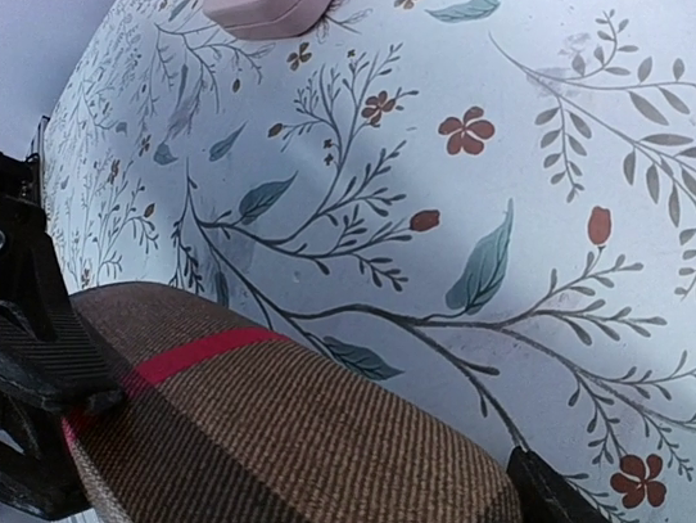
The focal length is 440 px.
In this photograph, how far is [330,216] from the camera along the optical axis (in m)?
0.146

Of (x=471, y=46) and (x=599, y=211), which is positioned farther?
(x=471, y=46)

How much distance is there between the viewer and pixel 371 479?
0.063 meters

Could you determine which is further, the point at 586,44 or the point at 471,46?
the point at 471,46

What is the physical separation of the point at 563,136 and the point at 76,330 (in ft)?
0.412

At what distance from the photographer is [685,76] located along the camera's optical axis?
84 millimetres

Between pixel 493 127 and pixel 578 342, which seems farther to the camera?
pixel 493 127

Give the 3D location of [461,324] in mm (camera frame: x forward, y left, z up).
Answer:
(112, -30, -17)

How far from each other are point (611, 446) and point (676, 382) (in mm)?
21

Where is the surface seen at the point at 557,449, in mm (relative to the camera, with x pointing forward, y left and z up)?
(90, -50, -45)

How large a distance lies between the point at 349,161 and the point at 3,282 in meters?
0.114

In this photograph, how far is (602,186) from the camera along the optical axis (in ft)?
0.313

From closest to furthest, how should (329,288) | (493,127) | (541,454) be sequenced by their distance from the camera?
(541,454)
(493,127)
(329,288)

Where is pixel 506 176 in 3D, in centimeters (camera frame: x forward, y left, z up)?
(11.2, -4.3, 2.3)

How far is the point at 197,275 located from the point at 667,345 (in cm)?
17.5

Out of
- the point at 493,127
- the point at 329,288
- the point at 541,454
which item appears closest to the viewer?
the point at 541,454

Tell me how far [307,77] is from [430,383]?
0.419 ft

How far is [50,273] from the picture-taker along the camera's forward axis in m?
0.095

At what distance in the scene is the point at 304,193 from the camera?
6.12 inches

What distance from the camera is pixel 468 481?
6.9cm

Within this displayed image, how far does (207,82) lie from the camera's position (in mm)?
220

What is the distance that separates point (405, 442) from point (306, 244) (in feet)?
0.294

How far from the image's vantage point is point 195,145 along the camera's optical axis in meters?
0.210
